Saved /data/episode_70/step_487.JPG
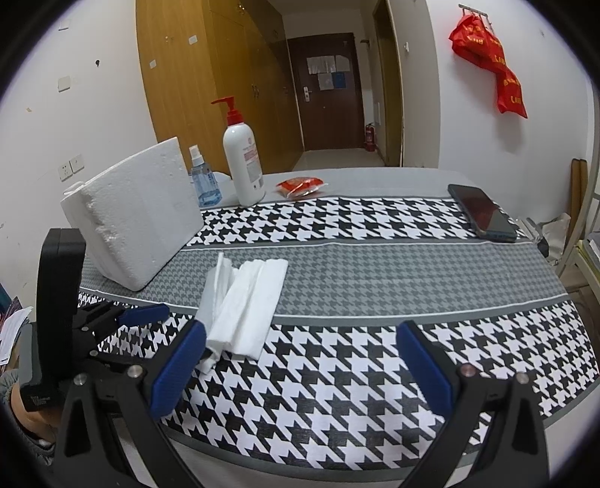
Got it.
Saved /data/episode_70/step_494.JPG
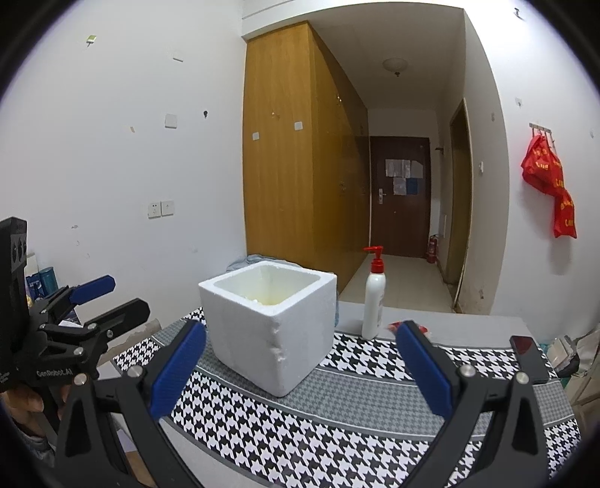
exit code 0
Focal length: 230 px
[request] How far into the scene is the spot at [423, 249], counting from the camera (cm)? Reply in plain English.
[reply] Looks like 351.3 centimeters.
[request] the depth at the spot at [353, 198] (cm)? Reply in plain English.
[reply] Estimated at 259.8 centimeters.
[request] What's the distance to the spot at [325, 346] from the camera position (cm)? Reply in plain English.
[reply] Looks like 40.8 centimeters.
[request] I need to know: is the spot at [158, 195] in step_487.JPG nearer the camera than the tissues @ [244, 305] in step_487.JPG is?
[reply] No
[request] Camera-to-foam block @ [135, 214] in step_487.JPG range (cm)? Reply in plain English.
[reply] The camera is 23.5 centimeters from the foam block @ [135, 214] in step_487.JPG.
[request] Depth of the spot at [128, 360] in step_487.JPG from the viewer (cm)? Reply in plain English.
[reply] Maybe 11.2 centimeters.
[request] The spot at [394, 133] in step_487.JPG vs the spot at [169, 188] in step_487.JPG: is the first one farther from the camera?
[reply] Yes
